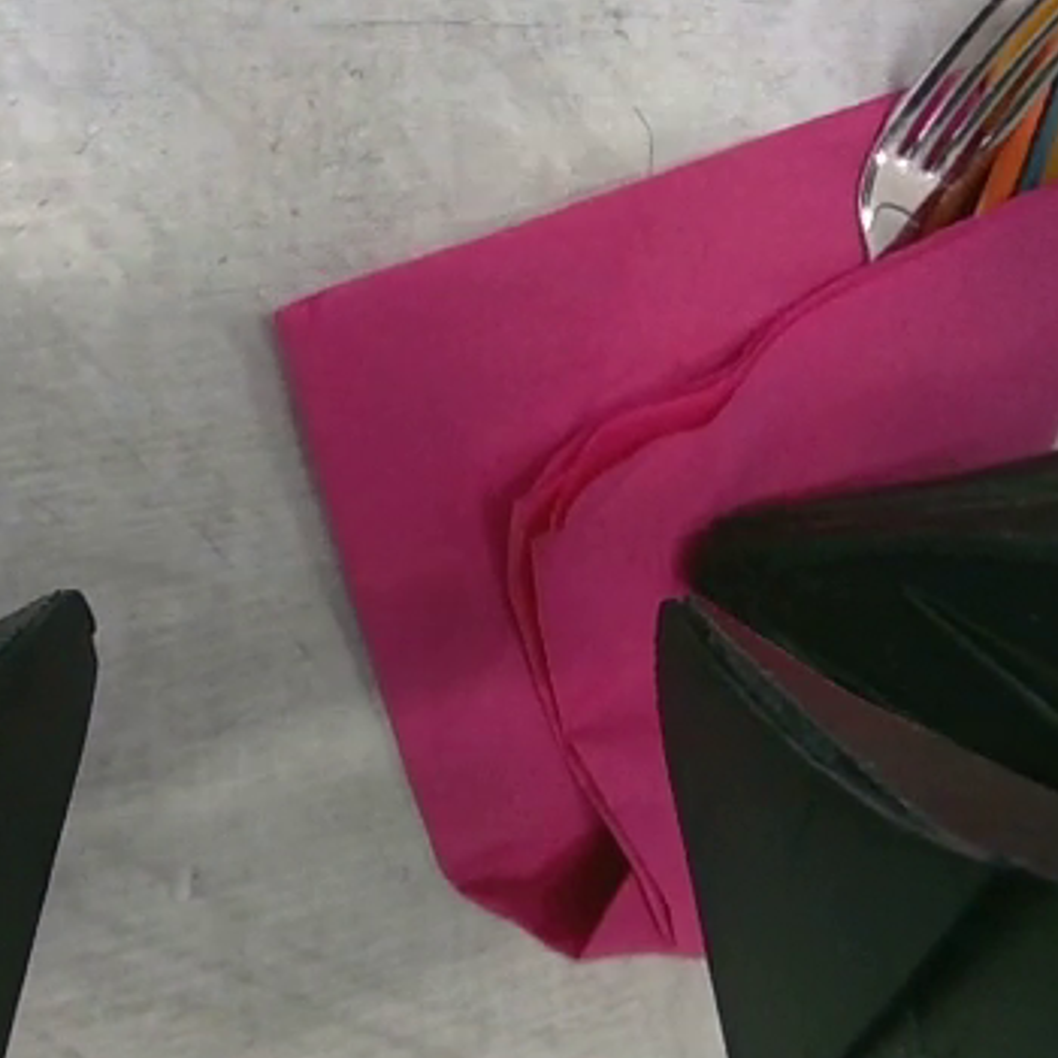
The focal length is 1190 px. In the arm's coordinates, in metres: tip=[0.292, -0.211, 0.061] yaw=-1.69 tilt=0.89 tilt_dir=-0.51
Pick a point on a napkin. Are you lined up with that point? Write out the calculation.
Napkin: at (533, 400)
Spot straight below the gripper: (270, 566)
Error right in the image ≈ 0.045 m
Error up in the image ≈ 0.027 m
Image right, in the arm's axes = (cos(yaw), sin(yaw)) = (cos(-1.69), sin(-1.69)) = (-0.119, -0.993)
Image up, in the arm's axes = (-sin(yaw), cos(yaw)) = (0.993, -0.119)
Move = error right × image right + error up × image up = 0.045 × (-0.119, -0.993) + 0.027 × (0.993, -0.119) = (0.021, -0.048) m
Target = tip + move = (0.292, -0.211) + (0.021, -0.048) = (0.313, -0.259) m
Distance to move = √(0.021² + (-0.048)²) = 0.052 m
Lined up (within 0.02 m)? 0.052 ≥ 0.02, so no
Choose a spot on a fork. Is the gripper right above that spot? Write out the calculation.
Fork: at (971, 98)
Spot straight below the gripper: (270, 566)
Error right in the image ≈ 0.135 m
Error up in the image ≈ 0.085 m
Image right, in the arm's axes = (cos(yaw), sin(yaw)) = (cos(-1.69), sin(-1.69)) = (-0.119, -0.993)
Image up, in the arm's axes = (-sin(yaw), cos(yaw)) = (0.993, -0.119)
Move = error right × image right + error up × image up = 0.135 × (-0.119, -0.993) + 0.085 × (0.993, -0.119) = (0.068, -0.144) m
Target = tip + move = (0.292, -0.211) + (0.068, -0.144) = (0.360, -0.355) m
Distance to move = √(0.068² + (-0.144)²) = 0.159 m
Lined up (within 0.02 m)? 0.159 ≥ 0.02, so no
